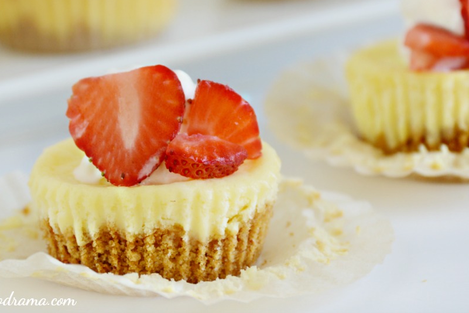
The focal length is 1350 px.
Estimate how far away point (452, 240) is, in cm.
36.9
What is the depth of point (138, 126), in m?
0.337
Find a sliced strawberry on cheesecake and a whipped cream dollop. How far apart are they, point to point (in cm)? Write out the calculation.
Sliced strawberry on cheesecake: pixel (126, 120), depth ≈ 33.7 cm
Whipped cream dollop: pixel (159, 173), depth ≈ 33.9 cm
Difference in the image plane ≈ 1.6 cm
Depth difference = 33.9 − 33.7 = 0.2 cm
Total distance = √(difference in the image plane² + depth difference²) = √(1.6² + 0.2²) = 1.6 cm
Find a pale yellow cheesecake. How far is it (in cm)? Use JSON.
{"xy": [156, 218], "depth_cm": 33.5}
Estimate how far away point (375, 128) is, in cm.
43.0
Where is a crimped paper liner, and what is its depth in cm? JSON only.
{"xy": [280, 267], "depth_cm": 33.9}
